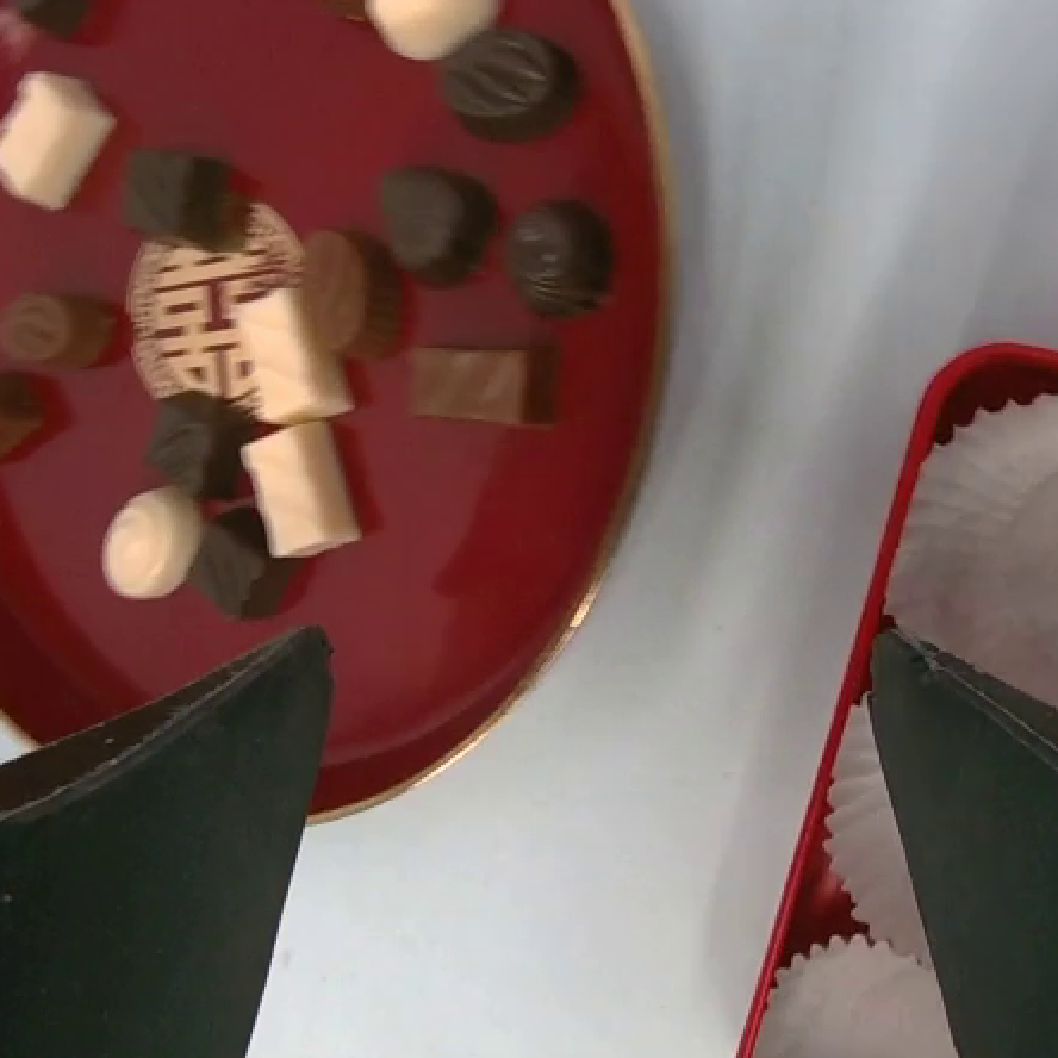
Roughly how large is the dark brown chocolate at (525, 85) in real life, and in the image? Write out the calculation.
Physical size ~ 3.4 cm
Edges: (442, 85), (577, 85)
Size in the image = 577 - 442 = 135 px
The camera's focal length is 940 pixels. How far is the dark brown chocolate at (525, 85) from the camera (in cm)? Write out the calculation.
Depth = focal length * physical size / size in the image = 940 * 3.4 / 135 = 23.7 cm
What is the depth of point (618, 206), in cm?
22.7
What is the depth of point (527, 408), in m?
0.231
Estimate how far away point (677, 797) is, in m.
0.244
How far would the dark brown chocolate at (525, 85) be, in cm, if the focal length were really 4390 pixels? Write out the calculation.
Depth = focal length * physical size / size in the image = 4390 * 3.4 / 135 = 110.6 cm
